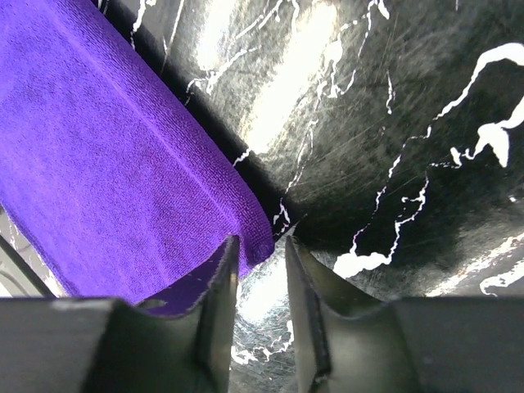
The separation between the fingertips and the deep purple towel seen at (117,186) measures 11.0 cm.
